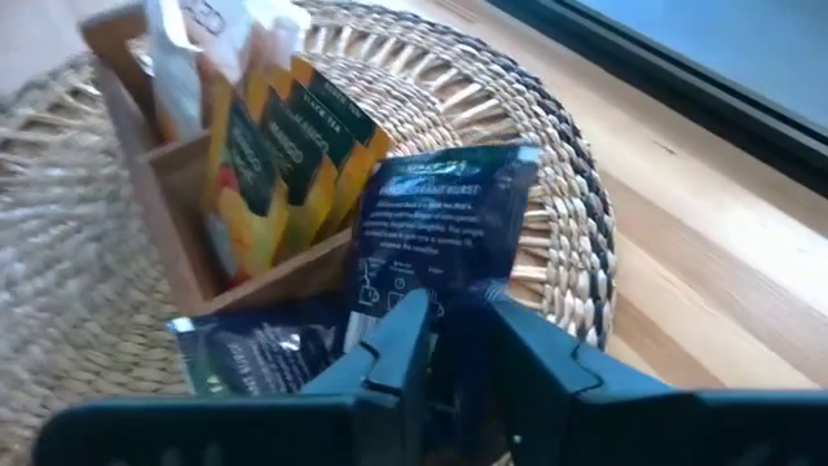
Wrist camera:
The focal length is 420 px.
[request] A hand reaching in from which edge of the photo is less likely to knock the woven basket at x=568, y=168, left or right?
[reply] left
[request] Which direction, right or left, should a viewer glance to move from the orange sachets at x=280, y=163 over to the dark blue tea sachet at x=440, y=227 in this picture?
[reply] right
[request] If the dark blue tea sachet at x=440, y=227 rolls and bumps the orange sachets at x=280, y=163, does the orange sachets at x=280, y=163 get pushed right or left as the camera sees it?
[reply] left
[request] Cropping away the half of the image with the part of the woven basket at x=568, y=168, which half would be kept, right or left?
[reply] left
